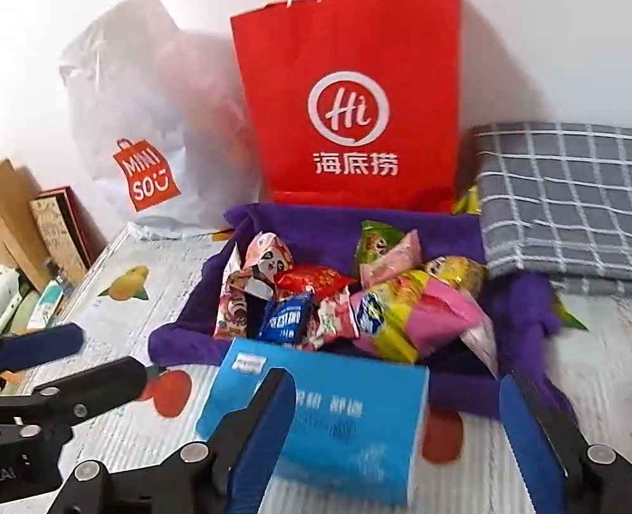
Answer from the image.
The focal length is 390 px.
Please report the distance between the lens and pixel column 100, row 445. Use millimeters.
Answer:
310 mm or so.
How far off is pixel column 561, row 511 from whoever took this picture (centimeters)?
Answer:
Roughly 5.5 cm.
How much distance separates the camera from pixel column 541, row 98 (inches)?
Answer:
Maybe 16.0 in.
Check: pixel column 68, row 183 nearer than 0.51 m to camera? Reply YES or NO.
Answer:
NO
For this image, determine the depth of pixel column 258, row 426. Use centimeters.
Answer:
It's 9.0 cm away.
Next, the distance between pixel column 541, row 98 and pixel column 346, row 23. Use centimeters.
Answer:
I'd say 27.1 cm.
